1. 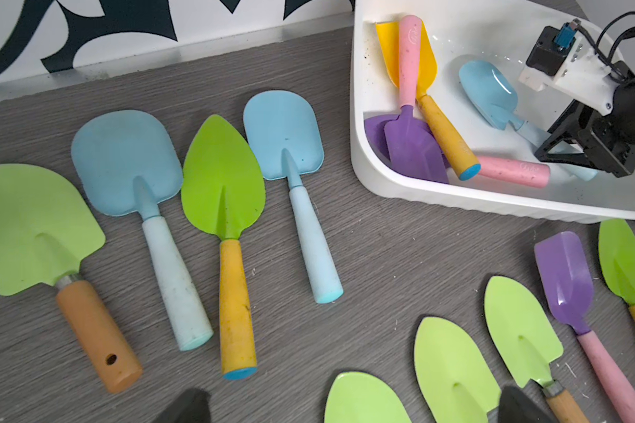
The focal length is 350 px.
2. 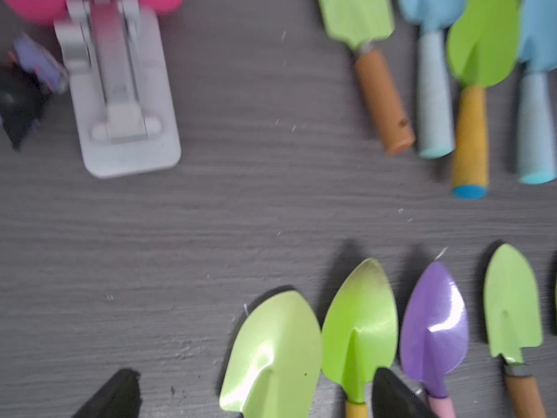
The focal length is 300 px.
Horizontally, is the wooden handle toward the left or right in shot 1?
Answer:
left
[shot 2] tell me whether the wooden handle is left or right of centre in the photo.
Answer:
right
